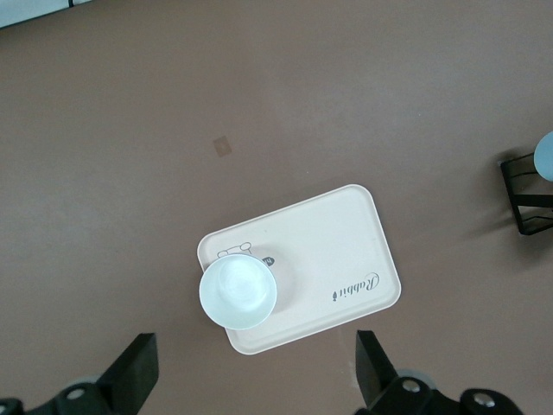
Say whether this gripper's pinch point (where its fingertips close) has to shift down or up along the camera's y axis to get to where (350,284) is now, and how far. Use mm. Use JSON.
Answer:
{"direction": "down", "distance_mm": 63}

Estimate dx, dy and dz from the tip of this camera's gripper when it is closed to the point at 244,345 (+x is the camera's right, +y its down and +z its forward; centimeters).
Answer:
(-5.0, 16.8, 40.9)

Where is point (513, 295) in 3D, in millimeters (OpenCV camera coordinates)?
(405, 145, 573)

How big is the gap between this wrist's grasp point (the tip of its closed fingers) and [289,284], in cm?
40.9

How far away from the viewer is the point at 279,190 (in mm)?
558

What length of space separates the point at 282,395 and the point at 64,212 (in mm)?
487

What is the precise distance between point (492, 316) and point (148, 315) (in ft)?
1.95

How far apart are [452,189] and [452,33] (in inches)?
10.06

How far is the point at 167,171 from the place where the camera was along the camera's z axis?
1.820 ft

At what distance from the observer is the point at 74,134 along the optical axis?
0.55m

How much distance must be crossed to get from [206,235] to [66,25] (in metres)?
0.41

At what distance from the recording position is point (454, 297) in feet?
1.88

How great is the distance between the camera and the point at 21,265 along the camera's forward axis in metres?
0.56

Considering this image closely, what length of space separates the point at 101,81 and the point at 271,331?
0.50 metres

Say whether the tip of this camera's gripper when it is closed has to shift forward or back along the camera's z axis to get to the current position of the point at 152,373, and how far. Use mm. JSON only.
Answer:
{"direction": "back", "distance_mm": 20}

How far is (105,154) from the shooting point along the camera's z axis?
552 mm

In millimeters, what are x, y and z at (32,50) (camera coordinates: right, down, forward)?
(-400, -260, 539)

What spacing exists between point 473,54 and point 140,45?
21.48 inches

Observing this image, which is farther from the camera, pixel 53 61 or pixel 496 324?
pixel 496 324

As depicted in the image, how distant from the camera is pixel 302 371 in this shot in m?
0.58

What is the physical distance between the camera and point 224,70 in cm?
54.4

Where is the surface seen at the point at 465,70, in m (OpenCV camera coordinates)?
(0.306, -0.232, 0.547)

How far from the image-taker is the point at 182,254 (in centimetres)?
56.5
